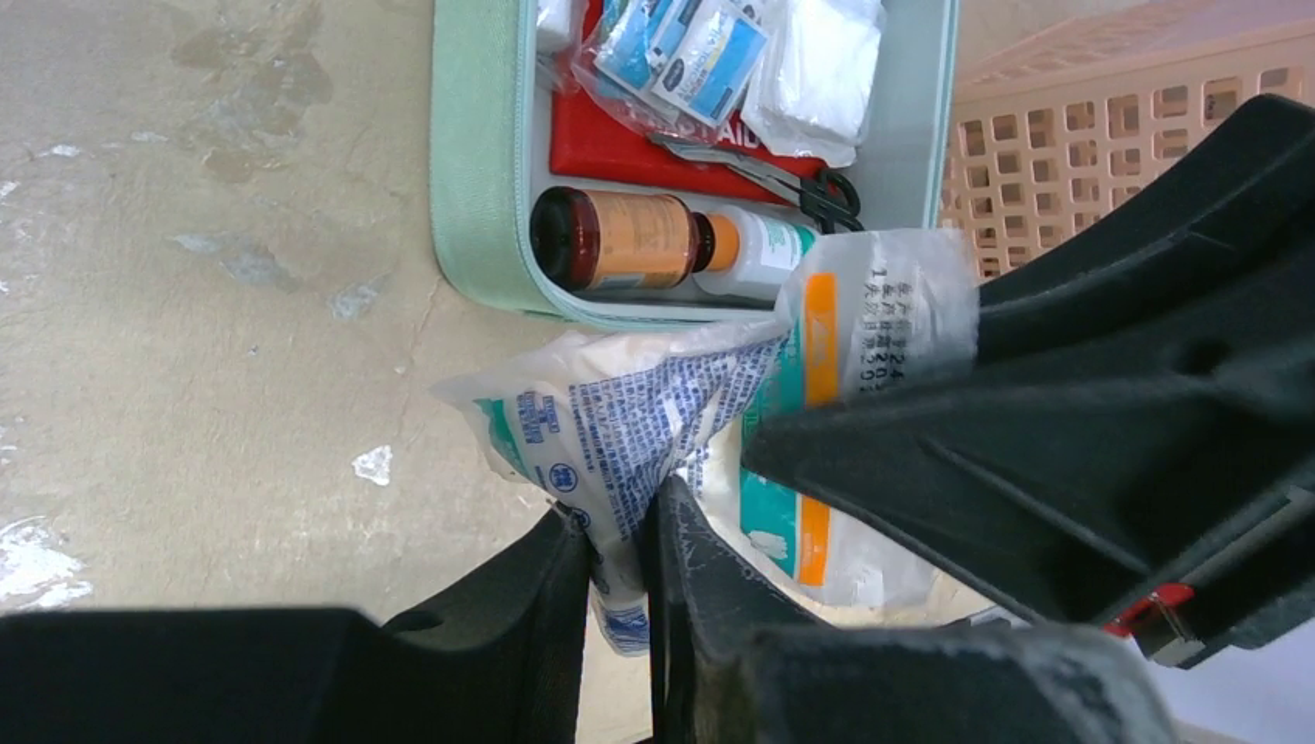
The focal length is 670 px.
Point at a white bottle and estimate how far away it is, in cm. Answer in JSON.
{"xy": [760, 248], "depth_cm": 33.3}
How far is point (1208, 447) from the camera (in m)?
0.120
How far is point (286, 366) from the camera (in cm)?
25.7
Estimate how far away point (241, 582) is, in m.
0.257
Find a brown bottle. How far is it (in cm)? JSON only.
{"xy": [617, 241], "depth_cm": 28.0}
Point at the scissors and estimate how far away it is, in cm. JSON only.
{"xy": [824, 194], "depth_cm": 37.9}
